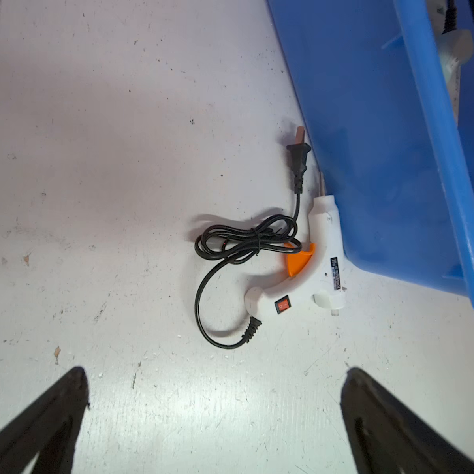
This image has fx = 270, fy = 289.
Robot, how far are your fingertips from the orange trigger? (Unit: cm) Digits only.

17.4

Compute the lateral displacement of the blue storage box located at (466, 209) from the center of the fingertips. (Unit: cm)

right: 15.6

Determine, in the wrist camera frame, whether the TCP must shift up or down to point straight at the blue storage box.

up

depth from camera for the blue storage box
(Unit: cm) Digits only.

16.3

